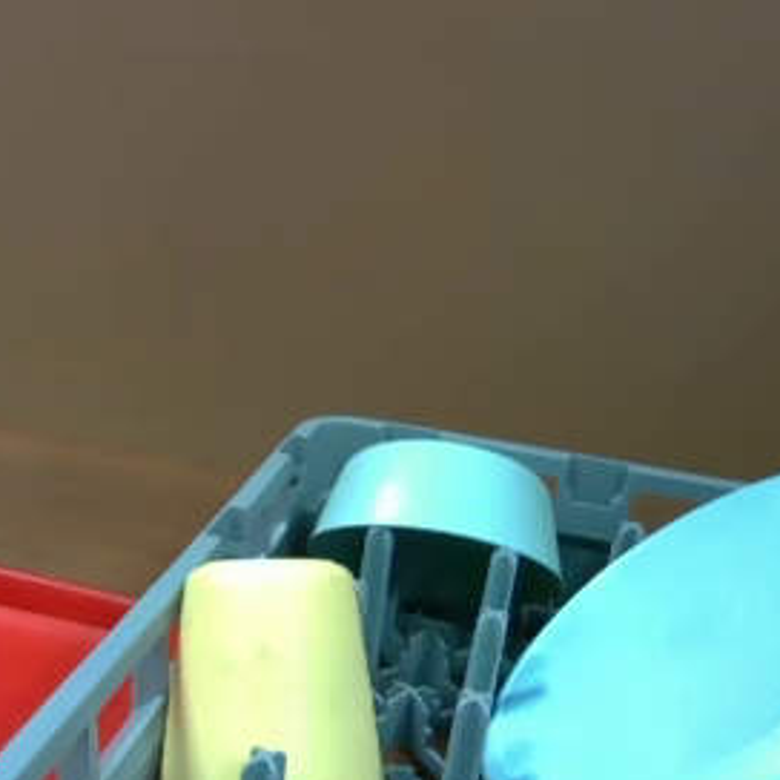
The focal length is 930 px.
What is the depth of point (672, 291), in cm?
54.8
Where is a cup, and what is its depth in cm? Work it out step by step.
Location: (270, 686)
Opposite edges: (170, 699), (371, 699)
Size in the image = 371 - 170 = 201 px
True size ≈ 6.5 cm
Distance from the camera = focal length · true size / size in the image = 930 · 6.5 / 201 = 30.1 cm
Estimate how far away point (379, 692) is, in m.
0.43
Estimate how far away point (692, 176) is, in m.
0.52
